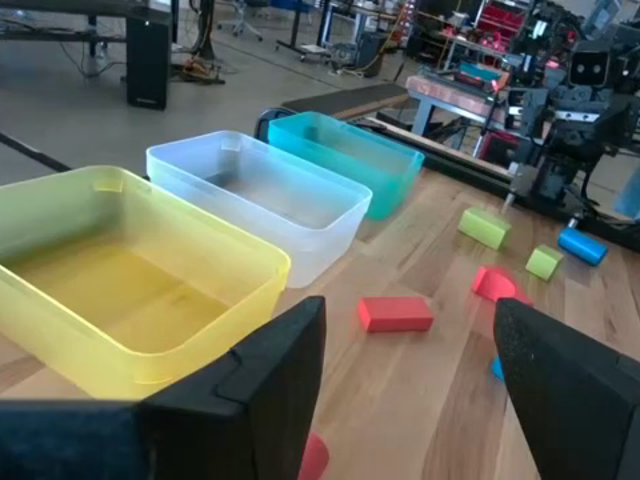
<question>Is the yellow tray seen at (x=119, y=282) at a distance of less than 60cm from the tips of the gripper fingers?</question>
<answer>yep</answer>
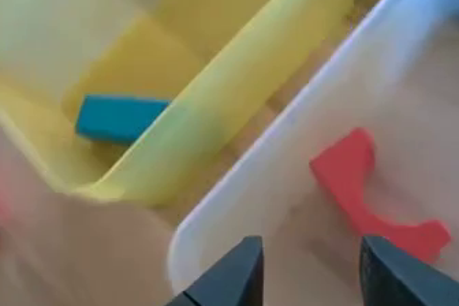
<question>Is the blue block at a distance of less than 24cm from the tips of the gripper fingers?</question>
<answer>yep</answer>
